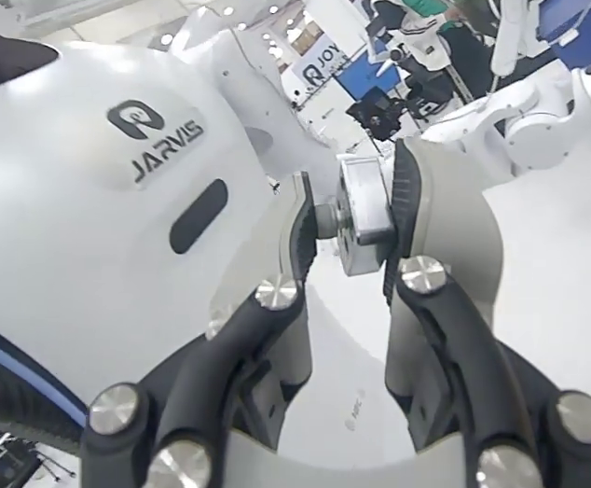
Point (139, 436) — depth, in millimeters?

About 76 mm.

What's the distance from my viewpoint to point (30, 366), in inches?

Maybe 10.2 in.

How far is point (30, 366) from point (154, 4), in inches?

About 205.3 in, straight-line.

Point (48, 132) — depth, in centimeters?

26.9 cm from the camera.

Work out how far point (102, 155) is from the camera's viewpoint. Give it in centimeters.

Close to 27.1 cm.

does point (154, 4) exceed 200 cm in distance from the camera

Yes.

